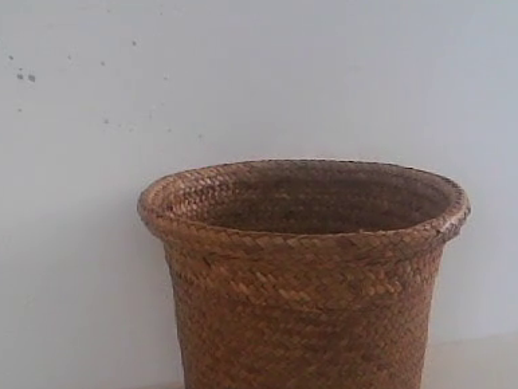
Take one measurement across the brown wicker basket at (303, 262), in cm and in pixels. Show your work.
Real size ≈ 20.5 cm
Edges: (172, 280), (426, 339)
Size in pixels = √((426 - 172)² + (339 - 280)²) = 261 px
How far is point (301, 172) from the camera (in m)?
0.648
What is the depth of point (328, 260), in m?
0.427
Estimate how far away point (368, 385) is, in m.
0.502
